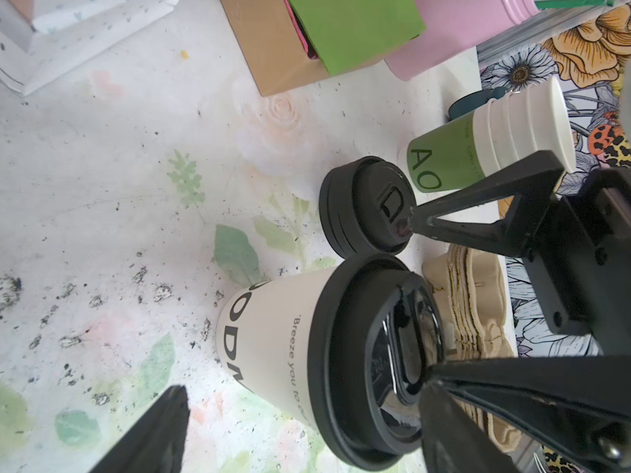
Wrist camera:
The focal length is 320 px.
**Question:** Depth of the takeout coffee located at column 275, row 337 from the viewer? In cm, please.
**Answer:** 15.5

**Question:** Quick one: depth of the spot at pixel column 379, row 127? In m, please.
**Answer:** 0.386

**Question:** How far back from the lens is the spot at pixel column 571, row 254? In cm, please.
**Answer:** 17.7

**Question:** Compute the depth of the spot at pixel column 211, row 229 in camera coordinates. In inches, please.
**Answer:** 8.6

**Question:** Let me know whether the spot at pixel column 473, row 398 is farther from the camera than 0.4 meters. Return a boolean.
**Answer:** False

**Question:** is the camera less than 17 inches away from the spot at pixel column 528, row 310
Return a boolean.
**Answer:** False

